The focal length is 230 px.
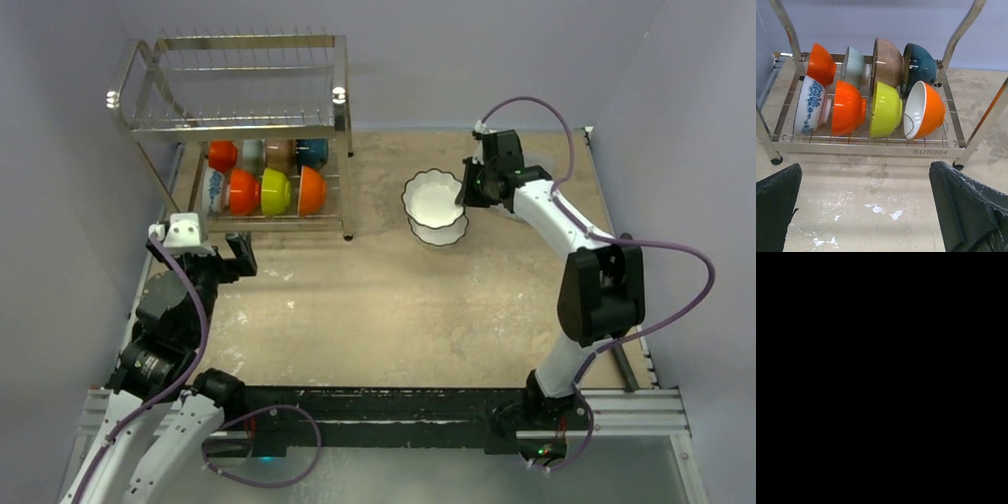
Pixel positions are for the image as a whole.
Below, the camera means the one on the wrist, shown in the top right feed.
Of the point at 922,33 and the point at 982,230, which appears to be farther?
the point at 922,33

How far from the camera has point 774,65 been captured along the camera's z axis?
0.677m

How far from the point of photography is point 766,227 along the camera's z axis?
0.097 m

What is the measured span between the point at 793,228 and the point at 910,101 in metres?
0.328

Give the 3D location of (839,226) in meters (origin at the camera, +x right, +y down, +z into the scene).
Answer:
(-0.074, 0.176, 0.392)

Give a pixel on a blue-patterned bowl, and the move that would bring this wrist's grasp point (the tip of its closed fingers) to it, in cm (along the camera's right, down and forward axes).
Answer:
(812,105), offset (-11.4, -6.3, 24.8)

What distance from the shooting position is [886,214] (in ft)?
1.349

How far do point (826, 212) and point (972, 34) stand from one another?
610 mm

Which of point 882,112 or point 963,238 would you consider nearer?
point 963,238

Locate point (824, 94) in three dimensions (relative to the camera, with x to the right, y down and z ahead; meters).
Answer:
(-0.109, -0.059, 0.422)

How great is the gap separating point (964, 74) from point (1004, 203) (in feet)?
2.195

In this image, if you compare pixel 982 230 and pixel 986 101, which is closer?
pixel 982 230

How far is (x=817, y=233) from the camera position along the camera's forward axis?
383 millimetres

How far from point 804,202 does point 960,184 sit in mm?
377

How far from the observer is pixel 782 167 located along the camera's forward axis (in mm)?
455

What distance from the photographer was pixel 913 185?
1.471ft

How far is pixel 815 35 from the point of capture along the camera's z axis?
0.661m

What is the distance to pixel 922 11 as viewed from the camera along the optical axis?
0.609m
